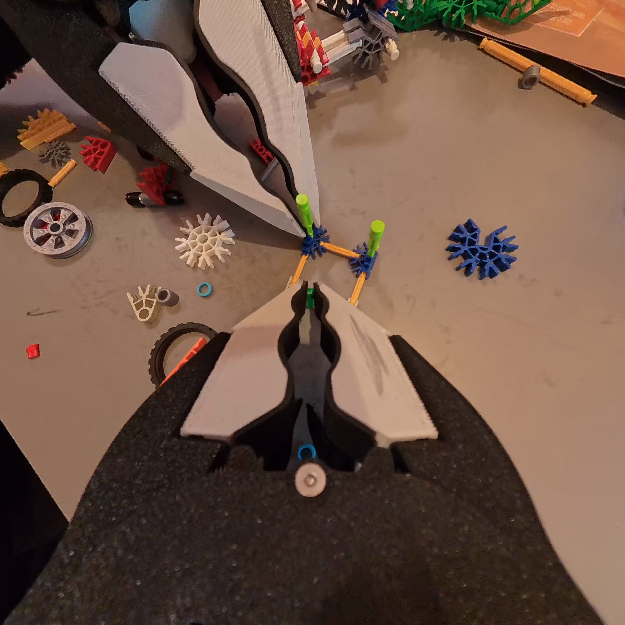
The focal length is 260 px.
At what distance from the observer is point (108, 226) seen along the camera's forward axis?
185 millimetres

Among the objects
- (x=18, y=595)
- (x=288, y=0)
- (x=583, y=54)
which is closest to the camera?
(x=288, y=0)

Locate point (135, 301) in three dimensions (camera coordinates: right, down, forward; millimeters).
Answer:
(-113, -7, 168)

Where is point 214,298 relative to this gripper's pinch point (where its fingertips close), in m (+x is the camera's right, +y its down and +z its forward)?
(-0.063, 0.006, 0.014)

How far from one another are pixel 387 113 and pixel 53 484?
0.314m

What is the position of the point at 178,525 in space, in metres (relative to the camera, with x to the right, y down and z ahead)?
(-0.023, 0.037, 0.045)

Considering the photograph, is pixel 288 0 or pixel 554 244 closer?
pixel 288 0

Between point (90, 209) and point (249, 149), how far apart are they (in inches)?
4.83

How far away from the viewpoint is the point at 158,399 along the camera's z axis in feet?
0.234

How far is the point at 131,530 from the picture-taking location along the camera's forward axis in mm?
44

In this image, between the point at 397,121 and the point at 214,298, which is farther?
the point at 397,121

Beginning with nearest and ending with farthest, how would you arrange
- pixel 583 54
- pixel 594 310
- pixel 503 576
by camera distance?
pixel 503 576 < pixel 594 310 < pixel 583 54

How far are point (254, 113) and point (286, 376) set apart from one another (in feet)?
0.388

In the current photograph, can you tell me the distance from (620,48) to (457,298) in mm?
189

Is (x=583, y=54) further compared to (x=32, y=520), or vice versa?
(x=32, y=520)

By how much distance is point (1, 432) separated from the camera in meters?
0.195

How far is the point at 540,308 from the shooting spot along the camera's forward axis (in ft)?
0.490

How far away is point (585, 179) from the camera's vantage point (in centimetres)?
16.5

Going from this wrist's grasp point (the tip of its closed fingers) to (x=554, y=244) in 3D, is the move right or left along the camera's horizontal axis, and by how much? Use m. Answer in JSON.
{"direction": "right", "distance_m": 0.145}

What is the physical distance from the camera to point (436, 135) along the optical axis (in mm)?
182

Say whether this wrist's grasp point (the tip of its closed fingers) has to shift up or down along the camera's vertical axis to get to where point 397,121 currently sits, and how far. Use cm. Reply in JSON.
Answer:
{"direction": "up", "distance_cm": 12.1}

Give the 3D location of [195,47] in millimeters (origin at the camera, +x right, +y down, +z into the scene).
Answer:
(-53, -121, 119)

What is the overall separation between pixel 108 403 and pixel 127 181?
6.13 inches

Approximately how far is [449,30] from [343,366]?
0.279 m

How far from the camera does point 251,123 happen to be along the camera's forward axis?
0.196 m

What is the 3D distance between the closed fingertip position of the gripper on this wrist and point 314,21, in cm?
23.2

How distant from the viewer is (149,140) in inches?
4.20
